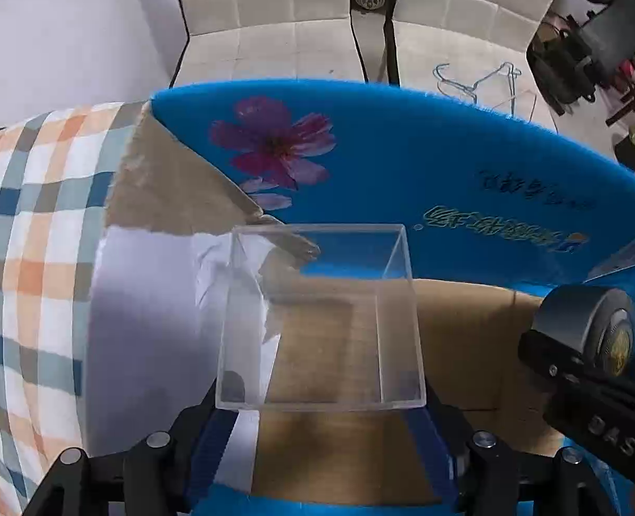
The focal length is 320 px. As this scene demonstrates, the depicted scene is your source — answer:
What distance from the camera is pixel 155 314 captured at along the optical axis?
11.0 centimetres

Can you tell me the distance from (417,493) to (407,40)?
770 mm

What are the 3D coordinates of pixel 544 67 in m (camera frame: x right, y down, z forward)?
(0.983, -0.868, 0.928)

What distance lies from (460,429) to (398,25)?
79.0cm

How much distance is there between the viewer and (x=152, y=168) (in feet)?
0.334

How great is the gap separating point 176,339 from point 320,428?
9.8 cm

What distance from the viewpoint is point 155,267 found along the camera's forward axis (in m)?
0.109

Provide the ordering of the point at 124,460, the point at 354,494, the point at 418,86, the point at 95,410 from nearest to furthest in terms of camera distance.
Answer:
the point at 124,460
the point at 95,410
the point at 354,494
the point at 418,86

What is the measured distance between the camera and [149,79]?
2.190 feet

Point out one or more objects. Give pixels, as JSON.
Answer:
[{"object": "tin", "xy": [587, 326]}, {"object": "open blue cardboard box", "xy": [421, 166]}, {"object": "clear plastic box", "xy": [322, 323]}]

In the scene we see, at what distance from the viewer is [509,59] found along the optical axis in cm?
57.4

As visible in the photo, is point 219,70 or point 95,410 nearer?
point 95,410

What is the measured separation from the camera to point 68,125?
0.671 ft

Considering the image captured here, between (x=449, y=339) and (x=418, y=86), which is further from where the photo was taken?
(x=418, y=86)

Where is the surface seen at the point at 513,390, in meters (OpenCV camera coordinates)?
(0.129, 0.083, 0.165)

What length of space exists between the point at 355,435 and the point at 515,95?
753 mm

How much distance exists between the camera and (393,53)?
559mm

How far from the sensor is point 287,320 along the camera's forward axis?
0.167 metres
